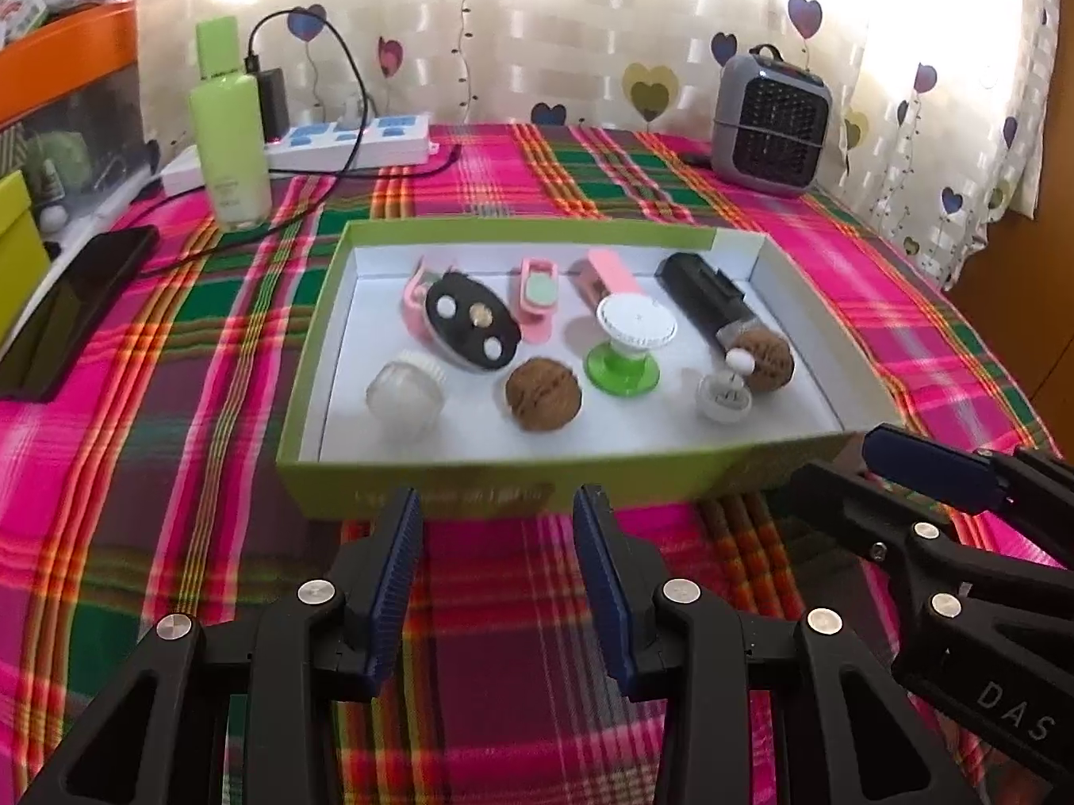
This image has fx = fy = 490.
To drag the walnut away from the white knob, should I pull it leftward in the picture? Answer: yes
With the origin at the white knob and x increasing to the left in the image, is the walnut's x coordinate positive or negative? Answer: positive
